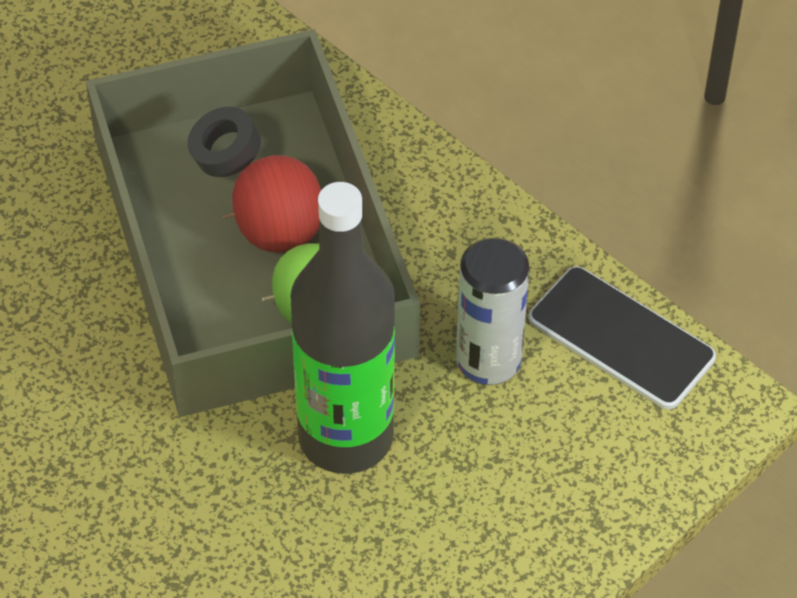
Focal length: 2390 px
[request] What distance is the spot at pixel (500,33) from the camera at? No need to be exact.
[reply] I'd say 3.1m.
[request] Estimate the distance between the camera and the phone at (622,337). No need to be exact.
[reply] The camera is 1.9m from the phone at (622,337).
[request] Could you tell me how far apart the spot at pixel (303,184) and the phone at (622,337) really are? No need to be exact.
[reply] Around 0.3m.
[request] Tell me the distance from the viewpoint to the can at (492,310). No need to be exact.
[reply] Roughly 1.8m from the viewpoint.
[request] Give the depth of the bottle at (343,343) relative to the camera. No need to be exact.
[reply] About 1.7m from the camera.
[request] The spot at pixel (577,111) is how far from the camera? No need to be exact.
[reply] Roughly 3.1m.
[request] The spot at pixel (542,170) vs the spot at pixel (209,356): is the first one nearer the camera?
[reply] no
[request] What's the distance to the spot at pixel (303,184) from the camera position? No need to be exact.
[reply] 1.9m from the camera.
